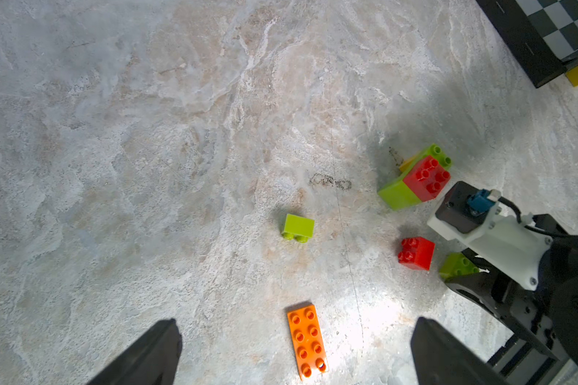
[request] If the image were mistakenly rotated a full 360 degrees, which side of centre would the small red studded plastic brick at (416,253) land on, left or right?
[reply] right
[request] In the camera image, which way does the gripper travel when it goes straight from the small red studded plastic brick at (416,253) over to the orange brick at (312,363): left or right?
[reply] left
